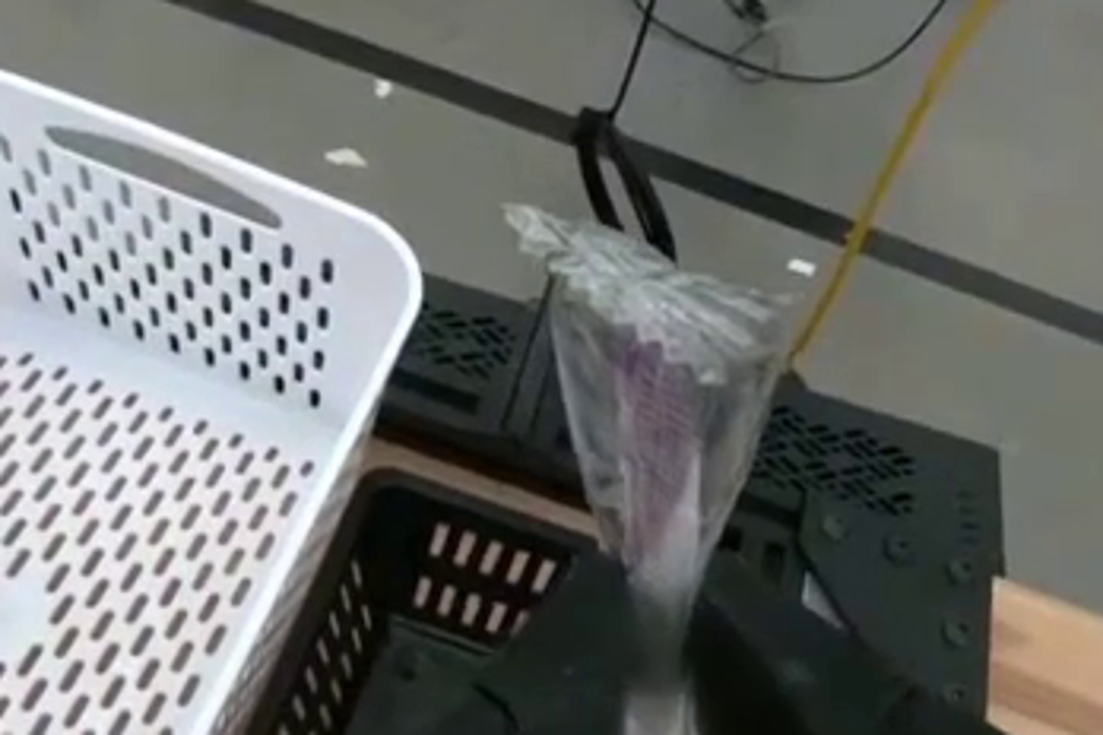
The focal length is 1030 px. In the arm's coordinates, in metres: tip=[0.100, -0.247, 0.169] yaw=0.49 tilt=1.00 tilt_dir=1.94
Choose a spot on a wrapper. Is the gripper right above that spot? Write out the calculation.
Wrapper: pixel (651, 590)
Going straight down, the gripper lands at: (653, 593)
Error right in the picture ≈ -0.003 m
Error up in the picture ≈ -0.004 m
Picture right, in the arm's axes = (cos(yaw), sin(yaw)) = (cos(0.49), sin(0.49)) = (0.882, 0.471)
Picture up, in the arm's axes = (-sin(yaw), cos(yaw)) = (-0.471, 0.882)
Move = error right · picture right + error up · picture up = -0.003 · (0.882, 0.471) + (-0.004) · (-0.471, 0.882) = (-0.001, -0.005) m
Target = tip + move = (0.100, -0.247) + (-0.001, -0.005) = (0.099, -0.252) m
Length of the move = √((-0.001)² + (-0.005)²) = 0.005 m
Lined up (within 0.02 m)? 0.005 < 0.02, so yes
